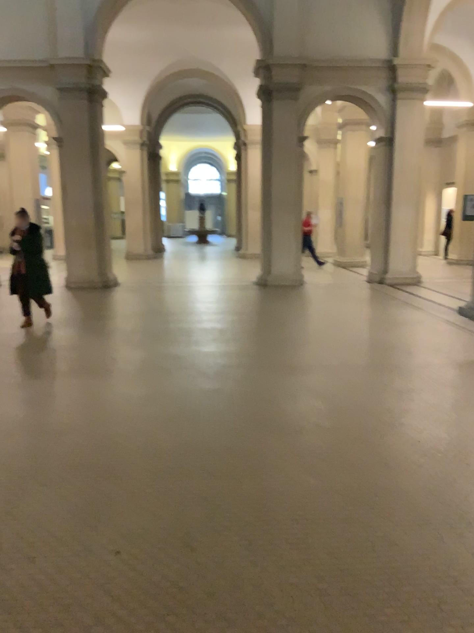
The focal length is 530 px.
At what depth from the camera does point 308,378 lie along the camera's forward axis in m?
4.90

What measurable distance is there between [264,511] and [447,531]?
35.6 inches

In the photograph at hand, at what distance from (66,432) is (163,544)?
4.98 ft

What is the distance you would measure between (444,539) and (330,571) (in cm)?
64

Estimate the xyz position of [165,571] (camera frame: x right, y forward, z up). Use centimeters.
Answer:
(-31, 231, -114)

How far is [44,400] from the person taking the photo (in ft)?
14.3

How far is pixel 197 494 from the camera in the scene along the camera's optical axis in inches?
115

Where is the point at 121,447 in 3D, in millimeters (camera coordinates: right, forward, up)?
(-758, 3486, -908)

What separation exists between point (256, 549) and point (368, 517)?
0.63 meters

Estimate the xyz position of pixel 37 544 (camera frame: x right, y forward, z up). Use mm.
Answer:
(-943, 2506, -1109)

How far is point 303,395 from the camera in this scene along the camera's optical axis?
4.46 meters

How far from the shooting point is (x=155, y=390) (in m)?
4.58

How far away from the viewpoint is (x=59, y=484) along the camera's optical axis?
303 cm

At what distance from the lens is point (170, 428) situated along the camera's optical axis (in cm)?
381

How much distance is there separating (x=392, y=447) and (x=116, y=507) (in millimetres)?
1811

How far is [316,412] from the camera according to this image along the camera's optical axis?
4090mm

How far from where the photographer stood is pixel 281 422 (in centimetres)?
390
